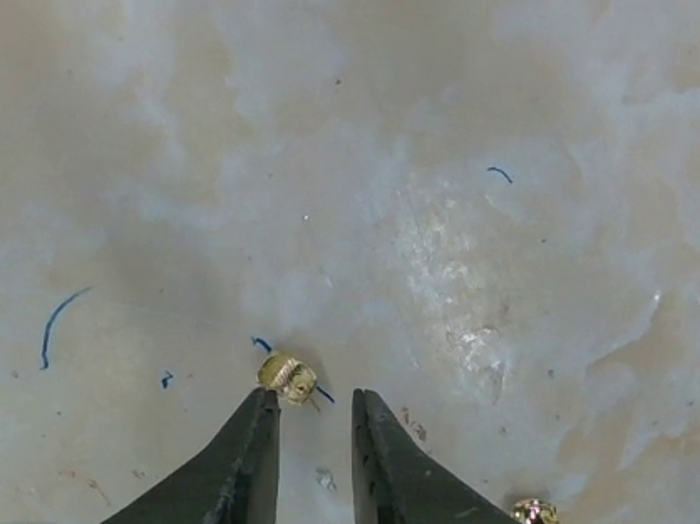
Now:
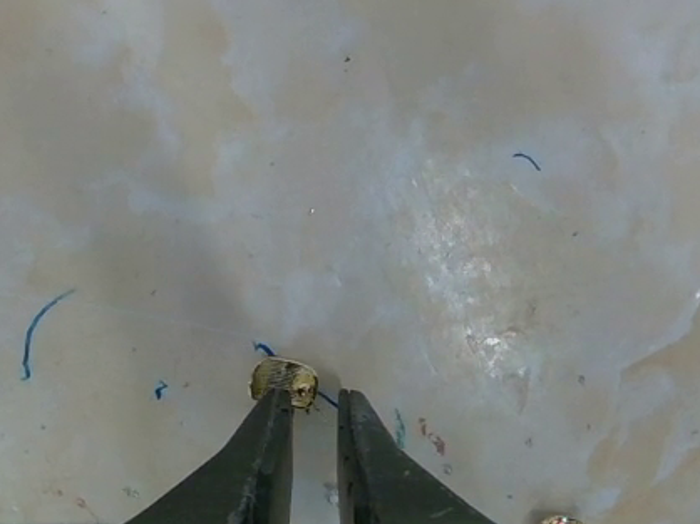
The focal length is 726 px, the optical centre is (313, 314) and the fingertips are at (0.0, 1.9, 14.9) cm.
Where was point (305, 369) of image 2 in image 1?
[299, 363]
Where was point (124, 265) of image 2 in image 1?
[136, 266]
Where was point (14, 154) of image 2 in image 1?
[37, 165]
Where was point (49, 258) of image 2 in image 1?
[68, 259]
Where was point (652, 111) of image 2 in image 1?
[612, 130]
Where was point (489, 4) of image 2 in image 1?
[466, 34]
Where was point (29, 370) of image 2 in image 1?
[47, 361]
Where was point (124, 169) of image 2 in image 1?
[137, 180]
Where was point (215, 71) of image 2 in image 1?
[219, 92]
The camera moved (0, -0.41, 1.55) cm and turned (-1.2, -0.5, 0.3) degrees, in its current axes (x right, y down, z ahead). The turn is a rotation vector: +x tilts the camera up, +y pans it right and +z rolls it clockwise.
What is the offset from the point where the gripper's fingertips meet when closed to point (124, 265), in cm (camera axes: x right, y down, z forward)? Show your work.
Same point in image 1: (136, 266)
Lens distortion: small
With the camera's turn undone = (136, 266) rotated by (1.2, 0.5, -0.3) degrees = (142, 252)
Shift in x = 142 − 124 = 18 px
Pixels from centre = 142 − 313 = -171 px
Depth = (focal length × move right − pixels from centre × move ahead) / shift = (726 × 0 − (-171) × 1.55) / 18 = (0 − (-265.05)) / 18 = 265.05 / 18 = 14.7 cm
Right of the camera = (x − centre x) × depth / focal length = (124 − 313) × 14.7 / 726 = -3.8 cm
Down from the camera = (y − centre y) × depth / focal length = (265 − 314) × 14.7 / 726 = -1.0 cm
Offset = (right, down, depth) − fingertips = (-3.8, -1.0, 14.7) − (0.0, 1.9, 14.9) = (-3.8, -2.9, -0.2) cm
Is that point where the fingertips would close? no
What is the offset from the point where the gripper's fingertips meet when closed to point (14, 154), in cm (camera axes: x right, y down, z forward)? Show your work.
Same point in image 1: (37, 165)
Lens distortion: small
With the camera's turn undone = (37, 165) rotated by (1.2, 0.5, -0.3) degrees = (42, 151)
Shift in x = 42 − 14 = 28 px
Pixels from centre = 42 − 313 = -271 px
Depth = (focal length × move right − pixels from centre × move ahead) / shift = (726 × 0 − (-271) × 1.55) / 28 = (0 − (-420.05)) / 28 = 420.05 / 28 = 15.0 cm
Right of the camera = (x − centre x) × depth / focal length = (14 − 313) × 15.0 / 726 = -6.2 cm
Down from the camera = (y − centre y) × depth / focal length = (154 − 314) × 15.0 / 726 = -3.3 cm
Offset = (right, down, depth) − fingertips = (-6.2, -3.3, 15.0) − (0.0, 1.9, 14.9) = (-6.2, -5.2, 0.1) cm
Is that point where the fingertips would close? no
